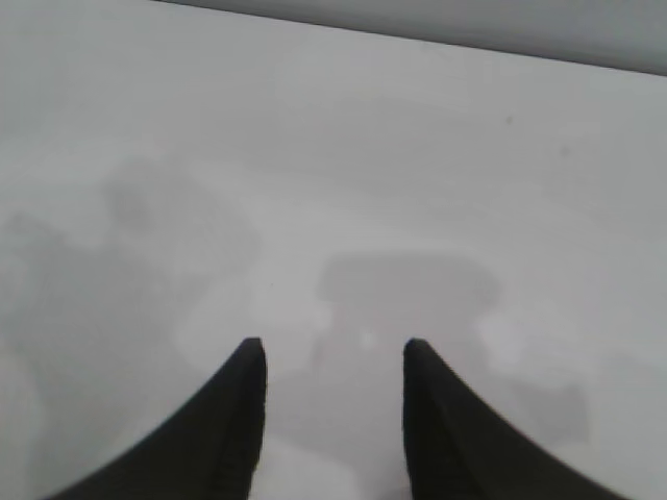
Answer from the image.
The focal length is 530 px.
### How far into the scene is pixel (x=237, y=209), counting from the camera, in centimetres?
Roughly 30.1 centimetres from the viewpoint.

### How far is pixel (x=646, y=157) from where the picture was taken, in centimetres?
The camera is 27.8 centimetres from pixel (x=646, y=157).

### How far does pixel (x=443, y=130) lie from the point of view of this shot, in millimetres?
Estimated at 295 millimetres.

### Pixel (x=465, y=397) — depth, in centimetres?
It's 9.4 centimetres away.

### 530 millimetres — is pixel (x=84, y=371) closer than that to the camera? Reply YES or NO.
YES

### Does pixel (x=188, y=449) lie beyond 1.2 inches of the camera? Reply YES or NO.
YES

